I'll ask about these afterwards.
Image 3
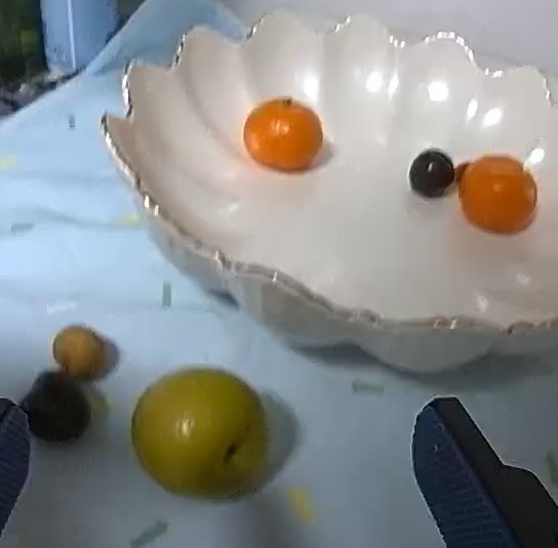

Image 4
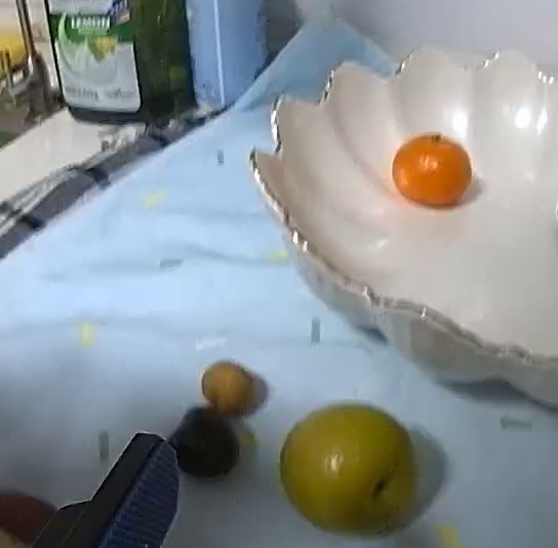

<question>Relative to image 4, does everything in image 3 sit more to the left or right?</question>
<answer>left</answer>
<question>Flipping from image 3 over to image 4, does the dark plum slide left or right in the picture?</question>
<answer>right</answer>
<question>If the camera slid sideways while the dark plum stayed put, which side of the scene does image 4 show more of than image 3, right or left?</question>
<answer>left</answer>
